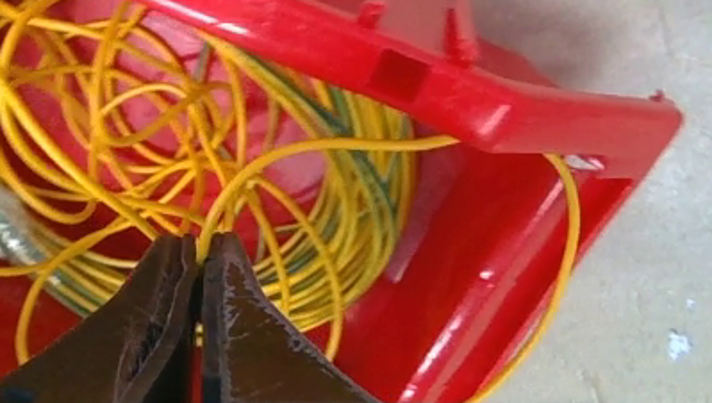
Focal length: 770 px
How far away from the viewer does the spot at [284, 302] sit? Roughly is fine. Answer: 19 centimetres
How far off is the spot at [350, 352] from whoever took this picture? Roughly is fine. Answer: 20 centimetres
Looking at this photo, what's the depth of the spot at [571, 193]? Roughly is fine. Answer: 15 centimetres
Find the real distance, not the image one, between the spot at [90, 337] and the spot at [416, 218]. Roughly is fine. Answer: 12 centimetres
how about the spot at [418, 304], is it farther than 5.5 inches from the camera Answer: Yes
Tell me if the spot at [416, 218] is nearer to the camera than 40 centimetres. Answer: Yes
